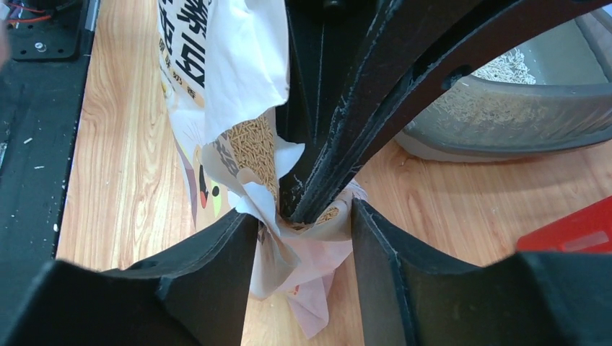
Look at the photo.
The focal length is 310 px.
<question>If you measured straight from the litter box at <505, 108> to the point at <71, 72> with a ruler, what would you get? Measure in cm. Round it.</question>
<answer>46</answer>
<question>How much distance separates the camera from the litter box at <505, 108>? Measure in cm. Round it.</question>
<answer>26</answer>
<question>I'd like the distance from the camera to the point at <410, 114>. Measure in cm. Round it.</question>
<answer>10</answer>
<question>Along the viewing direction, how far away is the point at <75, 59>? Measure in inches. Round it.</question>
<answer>15</answer>
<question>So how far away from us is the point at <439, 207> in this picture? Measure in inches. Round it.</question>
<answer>13</answer>
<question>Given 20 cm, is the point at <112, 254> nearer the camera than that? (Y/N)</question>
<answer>N</answer>
